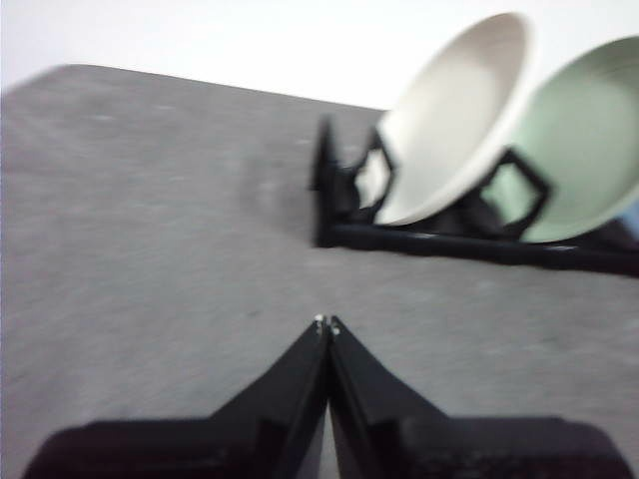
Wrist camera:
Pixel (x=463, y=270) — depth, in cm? about 38.7 centimetres
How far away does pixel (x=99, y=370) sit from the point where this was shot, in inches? about 9.8 inches
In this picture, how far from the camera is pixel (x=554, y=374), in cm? about 30.2 centimetres
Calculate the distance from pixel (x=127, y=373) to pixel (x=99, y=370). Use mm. about 15 millimetres
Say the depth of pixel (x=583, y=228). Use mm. about 375 millimetres
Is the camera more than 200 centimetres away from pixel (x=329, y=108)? no
